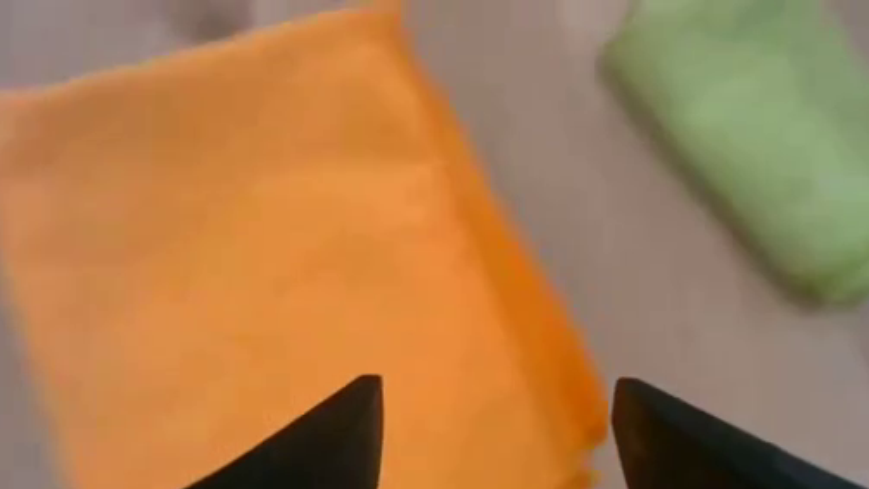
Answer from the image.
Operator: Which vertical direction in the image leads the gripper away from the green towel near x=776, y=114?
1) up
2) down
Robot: 2) down
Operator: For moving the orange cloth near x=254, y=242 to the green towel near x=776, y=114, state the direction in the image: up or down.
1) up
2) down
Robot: 1) up
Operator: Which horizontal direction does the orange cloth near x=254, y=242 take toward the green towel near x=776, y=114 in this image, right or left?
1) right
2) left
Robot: 1) right
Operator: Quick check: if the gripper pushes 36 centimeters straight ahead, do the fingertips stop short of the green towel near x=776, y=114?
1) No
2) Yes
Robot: 1) No
